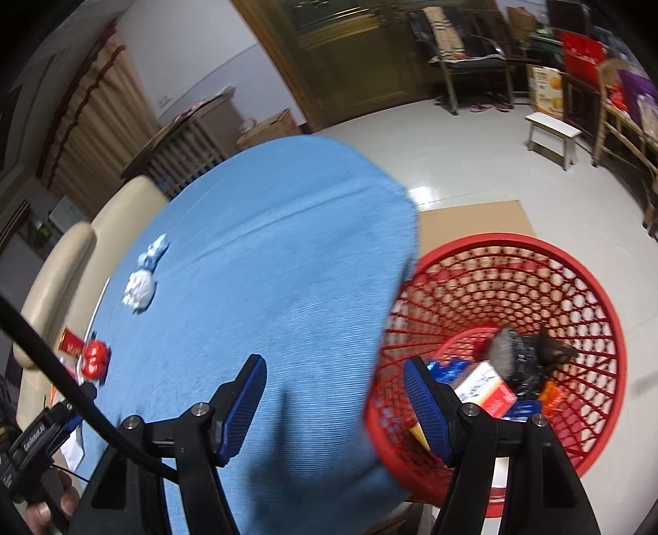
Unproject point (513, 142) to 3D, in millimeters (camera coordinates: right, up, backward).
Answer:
(1107, 794, -1116)

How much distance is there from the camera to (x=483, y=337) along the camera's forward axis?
26.9cm

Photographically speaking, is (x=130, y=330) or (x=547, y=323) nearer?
(x=547, y=323)

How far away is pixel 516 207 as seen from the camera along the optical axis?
1.164 ft

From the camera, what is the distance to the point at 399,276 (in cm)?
18.6

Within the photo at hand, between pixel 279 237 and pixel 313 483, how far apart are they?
0.218 meters

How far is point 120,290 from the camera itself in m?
0.462

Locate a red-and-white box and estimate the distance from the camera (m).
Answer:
[488,390], 0.154 m

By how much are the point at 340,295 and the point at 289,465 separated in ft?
0.385

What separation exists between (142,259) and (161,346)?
21.6 centimetres

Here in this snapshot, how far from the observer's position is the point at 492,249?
212 millimetres

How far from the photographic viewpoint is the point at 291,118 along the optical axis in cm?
213.6

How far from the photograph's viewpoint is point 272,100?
80.67 inches

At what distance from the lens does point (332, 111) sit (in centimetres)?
219.2

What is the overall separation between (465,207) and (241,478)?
0.477 metres

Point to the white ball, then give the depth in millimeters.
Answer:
(140,289), 301 millimeters

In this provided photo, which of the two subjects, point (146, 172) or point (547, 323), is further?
point (146, 172)

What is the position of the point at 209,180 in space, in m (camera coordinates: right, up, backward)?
(-0.299, 0.226, -0.569)

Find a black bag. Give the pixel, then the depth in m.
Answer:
(523, 355), 0.171 m

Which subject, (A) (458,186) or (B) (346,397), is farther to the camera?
(A) (458,186)

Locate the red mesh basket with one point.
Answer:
[593, 289]
